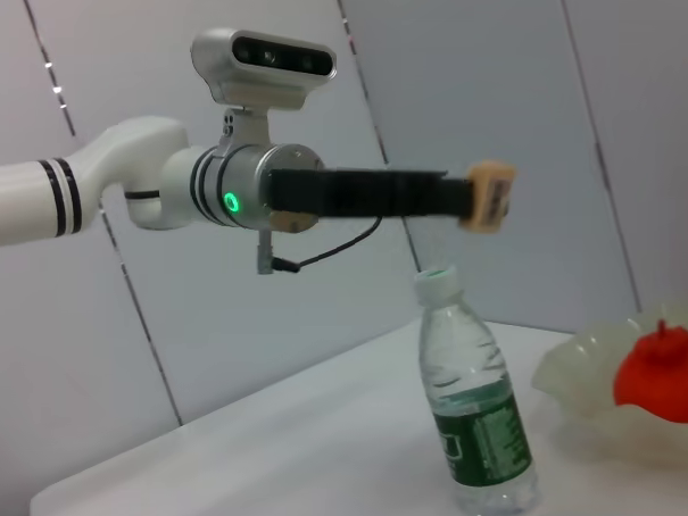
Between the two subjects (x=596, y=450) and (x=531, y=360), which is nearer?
(x=596, y=450)

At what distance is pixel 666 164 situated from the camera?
609mm

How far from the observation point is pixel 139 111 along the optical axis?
0.896 m

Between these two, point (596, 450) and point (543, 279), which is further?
point (543, 279)

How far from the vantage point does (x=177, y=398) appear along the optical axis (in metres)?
0.931

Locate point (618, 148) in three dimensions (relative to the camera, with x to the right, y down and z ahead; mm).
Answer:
(256, -103, 648)

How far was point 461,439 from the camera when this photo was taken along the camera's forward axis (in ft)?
1.565

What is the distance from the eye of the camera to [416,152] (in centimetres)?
94.5

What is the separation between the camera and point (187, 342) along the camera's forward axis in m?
0.933

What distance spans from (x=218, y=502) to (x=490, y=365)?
0.325m

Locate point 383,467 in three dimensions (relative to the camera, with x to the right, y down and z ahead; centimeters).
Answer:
(3.6, 18.8, 62.0)

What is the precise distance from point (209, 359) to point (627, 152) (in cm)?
58.9

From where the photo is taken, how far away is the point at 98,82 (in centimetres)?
87.7

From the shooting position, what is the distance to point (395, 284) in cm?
104.2

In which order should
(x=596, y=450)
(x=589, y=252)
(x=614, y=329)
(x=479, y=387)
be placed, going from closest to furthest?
1. (x=479, y=387)
2. (x=596, y=450)
3. (x=614, y=329)
4. (x=589, y=252)

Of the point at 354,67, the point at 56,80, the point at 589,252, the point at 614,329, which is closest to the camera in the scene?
the point at 614,329

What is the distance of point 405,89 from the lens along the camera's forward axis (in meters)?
0.915

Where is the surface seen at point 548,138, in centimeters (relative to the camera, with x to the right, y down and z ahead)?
(21.3, -12.5, 72.1)

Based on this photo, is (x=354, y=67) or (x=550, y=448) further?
(x=354, y=67)

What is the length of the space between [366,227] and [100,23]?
1.469ft

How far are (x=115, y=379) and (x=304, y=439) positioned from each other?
0.976 ft

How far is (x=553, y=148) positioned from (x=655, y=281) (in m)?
0.167

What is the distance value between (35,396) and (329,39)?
0.615m
